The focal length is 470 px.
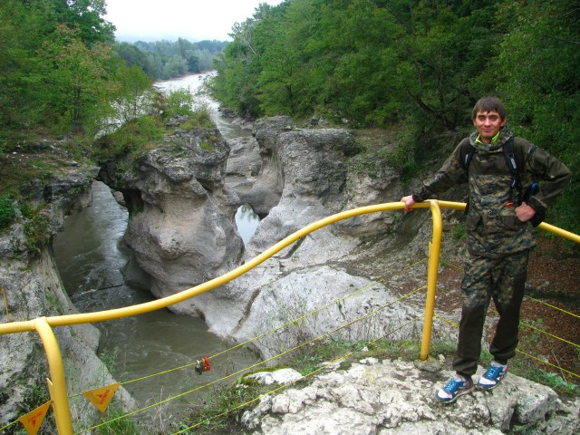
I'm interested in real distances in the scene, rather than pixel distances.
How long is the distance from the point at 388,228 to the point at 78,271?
1136 cm

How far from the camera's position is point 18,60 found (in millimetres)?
12164

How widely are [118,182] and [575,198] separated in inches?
506

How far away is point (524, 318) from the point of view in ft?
29.7

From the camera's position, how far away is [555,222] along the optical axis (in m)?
8.59

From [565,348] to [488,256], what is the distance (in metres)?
6.09

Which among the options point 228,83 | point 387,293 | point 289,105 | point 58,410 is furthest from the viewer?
point 228,83

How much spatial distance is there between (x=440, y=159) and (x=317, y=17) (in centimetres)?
1857

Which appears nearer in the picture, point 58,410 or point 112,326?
point 58,410

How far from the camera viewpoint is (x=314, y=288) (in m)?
12.5

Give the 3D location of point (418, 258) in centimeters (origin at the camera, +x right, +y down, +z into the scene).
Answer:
(357, 115, 1311)

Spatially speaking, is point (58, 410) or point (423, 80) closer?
point (58, 410)

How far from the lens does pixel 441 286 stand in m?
11.2

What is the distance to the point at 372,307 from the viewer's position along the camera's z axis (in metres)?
10.7

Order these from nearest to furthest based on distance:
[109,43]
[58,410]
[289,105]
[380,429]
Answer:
1. [58,410]
2. [380,429]
3. [289,105]
4. [109,43]

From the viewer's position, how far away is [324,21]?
18.9 m

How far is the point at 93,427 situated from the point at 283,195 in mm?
15157

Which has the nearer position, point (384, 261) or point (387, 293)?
point (387, 293)

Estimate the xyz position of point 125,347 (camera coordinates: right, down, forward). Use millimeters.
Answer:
(-4492, 3552, 12859)

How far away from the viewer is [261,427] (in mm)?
3354

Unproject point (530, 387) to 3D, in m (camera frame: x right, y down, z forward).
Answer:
(1.82, 1.29, 3.56)

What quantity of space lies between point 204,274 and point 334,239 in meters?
4.39

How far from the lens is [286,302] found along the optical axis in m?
12.6
